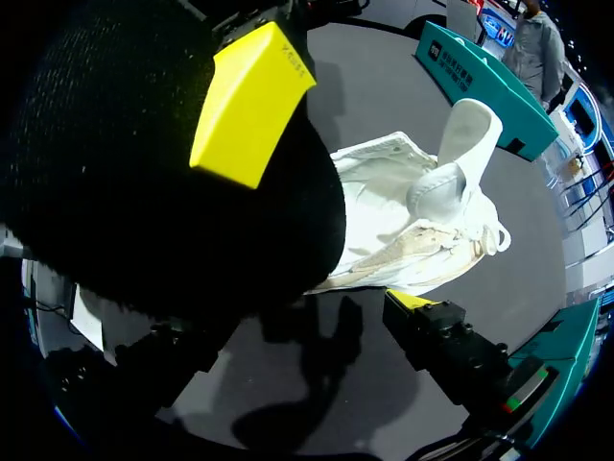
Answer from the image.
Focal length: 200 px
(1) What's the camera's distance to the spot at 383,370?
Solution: Looks like 6.1in.
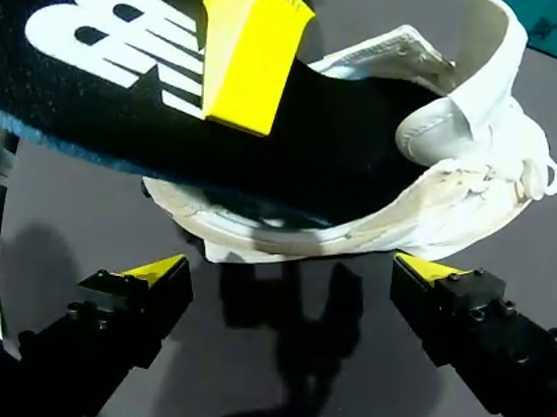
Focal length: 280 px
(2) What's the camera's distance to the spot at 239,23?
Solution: Looks like 2.1in.
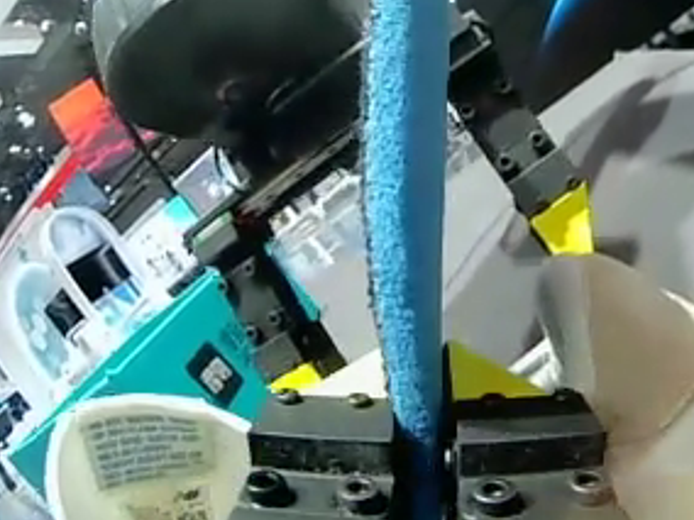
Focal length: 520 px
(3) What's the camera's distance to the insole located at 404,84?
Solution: Looks like 2.6in.
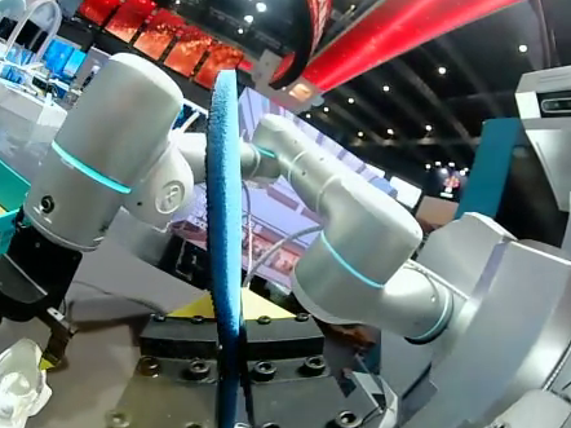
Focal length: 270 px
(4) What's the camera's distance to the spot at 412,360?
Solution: Looks like 16.6in.
